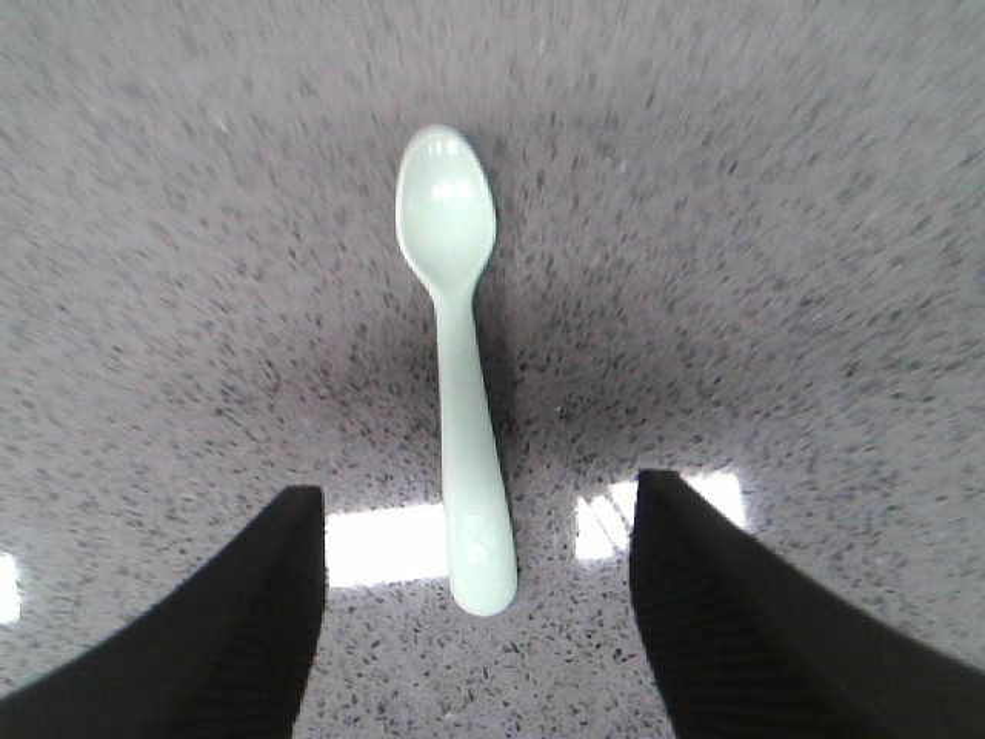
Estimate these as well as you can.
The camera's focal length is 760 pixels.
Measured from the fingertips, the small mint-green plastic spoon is 0.150 m away.
